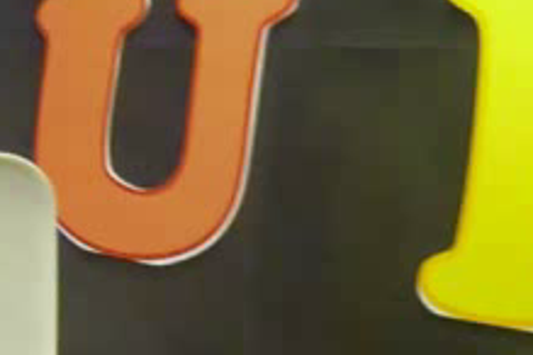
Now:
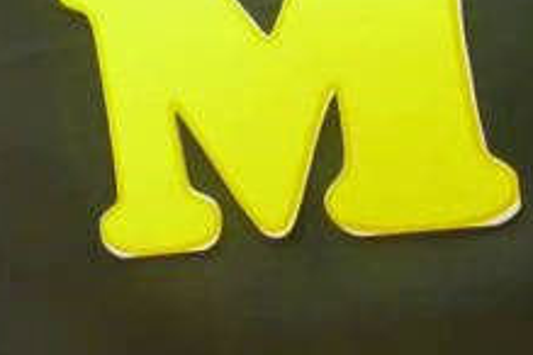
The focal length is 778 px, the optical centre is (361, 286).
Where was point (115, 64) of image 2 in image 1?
[499, 88]
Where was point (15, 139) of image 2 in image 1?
[341, 143]
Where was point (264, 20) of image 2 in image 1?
out of view
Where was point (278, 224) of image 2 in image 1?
out of view
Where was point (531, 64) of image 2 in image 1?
out of view
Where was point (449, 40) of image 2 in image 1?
out of view
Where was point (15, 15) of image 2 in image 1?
out of view
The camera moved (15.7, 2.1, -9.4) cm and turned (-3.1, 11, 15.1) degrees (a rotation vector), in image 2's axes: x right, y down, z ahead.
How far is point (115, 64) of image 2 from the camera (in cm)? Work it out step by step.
Match in image 1: (499, 88)
Lens distortion: too large to triangulate
Estimated depth ≈ 60.6 cm
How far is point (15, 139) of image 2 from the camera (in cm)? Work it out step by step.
Match in image 1: (341, 143)
Lens distortion: too large to triangulate
Estimated depth ≈ 65.1 cm
